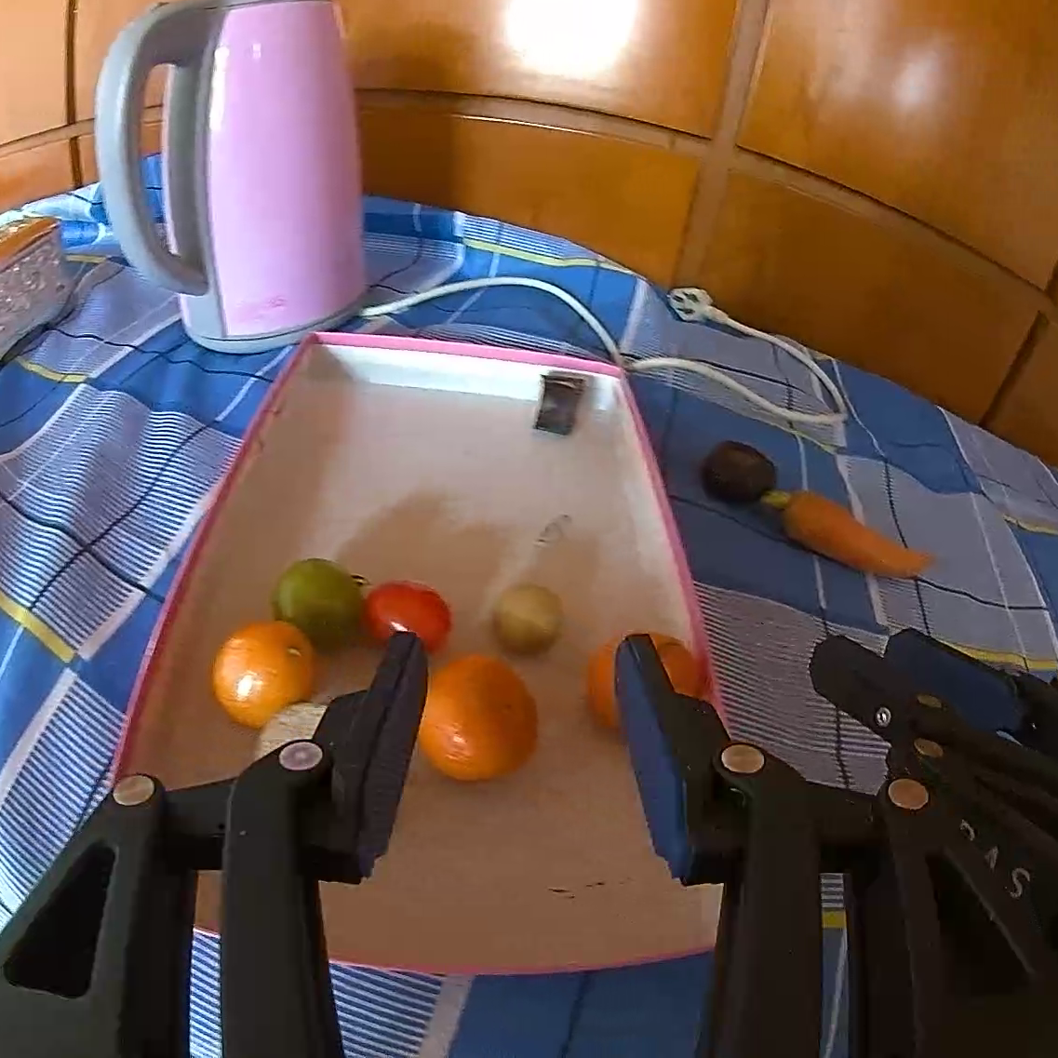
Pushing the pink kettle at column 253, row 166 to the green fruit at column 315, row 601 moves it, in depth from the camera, closer
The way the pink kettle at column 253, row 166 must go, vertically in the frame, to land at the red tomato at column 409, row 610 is down.
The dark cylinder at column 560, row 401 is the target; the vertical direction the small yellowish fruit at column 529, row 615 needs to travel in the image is up.
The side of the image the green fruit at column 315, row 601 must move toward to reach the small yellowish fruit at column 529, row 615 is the right.
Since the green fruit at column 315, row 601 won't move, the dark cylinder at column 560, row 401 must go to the left in the image to meet it.
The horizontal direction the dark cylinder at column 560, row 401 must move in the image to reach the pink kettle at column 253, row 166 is left.
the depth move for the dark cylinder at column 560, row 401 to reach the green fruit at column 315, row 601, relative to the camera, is closer
